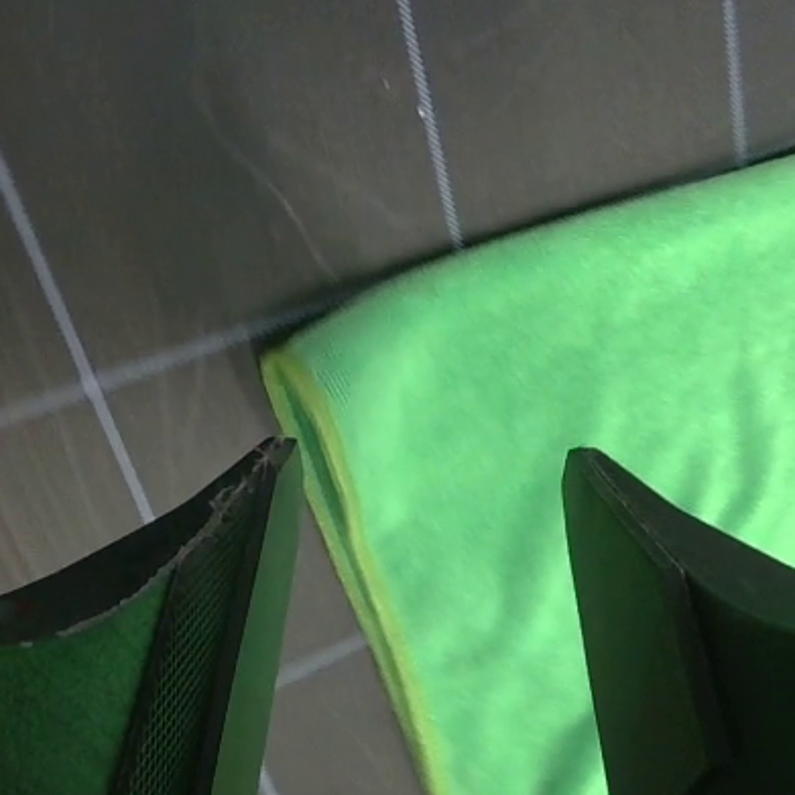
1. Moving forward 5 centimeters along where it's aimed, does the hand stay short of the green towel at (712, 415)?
Yep
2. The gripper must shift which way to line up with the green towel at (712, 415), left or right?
Right, judging by the image.
